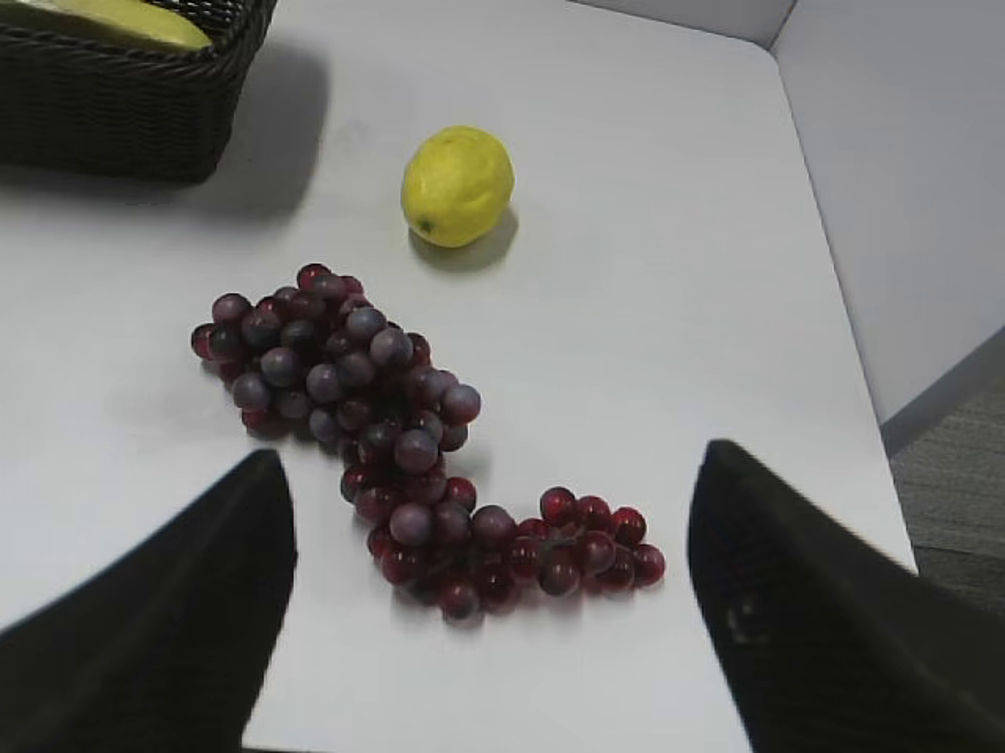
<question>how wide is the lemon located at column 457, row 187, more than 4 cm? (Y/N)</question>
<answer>Y</answer>
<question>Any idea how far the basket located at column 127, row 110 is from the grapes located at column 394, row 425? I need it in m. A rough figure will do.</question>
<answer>That's roughly 0.21 m.</answer>
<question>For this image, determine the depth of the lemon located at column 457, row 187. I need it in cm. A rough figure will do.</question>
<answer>40 cm or so.</answer>
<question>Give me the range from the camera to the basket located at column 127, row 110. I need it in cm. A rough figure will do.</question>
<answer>I'd say 38 cm.</answer>
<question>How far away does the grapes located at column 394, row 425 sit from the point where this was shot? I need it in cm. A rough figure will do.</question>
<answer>The depth is 32 cm.</answer>
